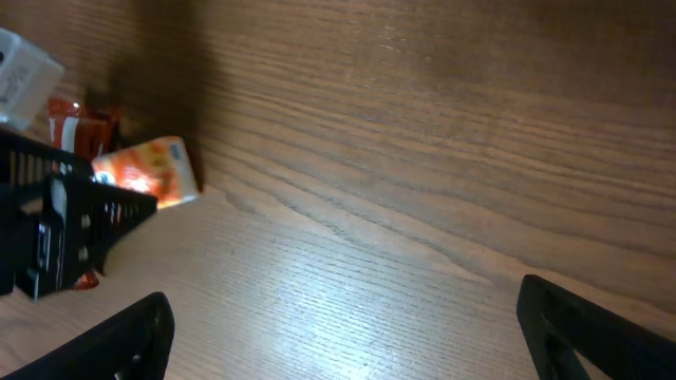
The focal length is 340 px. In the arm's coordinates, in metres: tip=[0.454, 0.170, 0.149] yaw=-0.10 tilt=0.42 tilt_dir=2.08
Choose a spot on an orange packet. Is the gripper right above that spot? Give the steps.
Orange packet: pixel (149, 168)
Spot straight below the gripper: (390, 218)
Error right in the image ≈ -0.180 m
Error up in the image ≈ 0.035 m
Image right, in the arm's axes = (cos(yaw), sin(yaw)) = (cos(-0.10), sin(-0.10)) = (0.995, -0.100)
Image up, in the arm's axes = (-sin(yaw), cos(yaw)) = (0.100, 0.995)
Move = error right * image right + error up * image up = -0.180 * (0.995, -0.100) + 0.035 * (0.100, 0.995) = (-0.176, 0.053) m
Target = tip + move = (0.454, 0.170) + (-0.176, 0.053) = (0.278, 0.223) m
Distance to move = sqrt((-0.176)^2 + 0.053^2) = 0.184 m
Lined up (within 0.02 m)? 0.184 >= 0.02, so no
